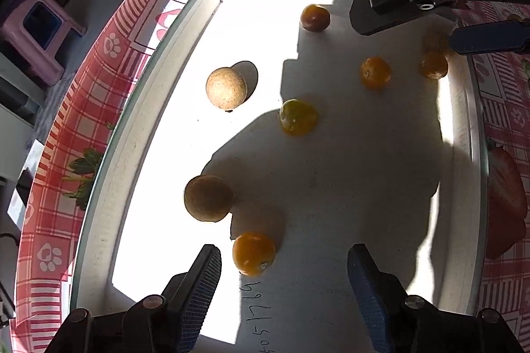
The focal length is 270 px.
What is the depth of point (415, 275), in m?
0.14
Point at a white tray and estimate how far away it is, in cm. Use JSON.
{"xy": [137, 126], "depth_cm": 14.8}
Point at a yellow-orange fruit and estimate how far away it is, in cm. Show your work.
Position in the image: (254, 253)
Opposite edges: (254, 232), (254, 276)
Size in the image = 276 - 232 = 44 px
True size ≈ 2.2 cm
Distance from the camera = focal length · true size / size in the image = 270 · 2.2 / 44 = 13.5 cm
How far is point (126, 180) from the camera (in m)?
0.15
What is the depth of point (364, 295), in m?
0.09
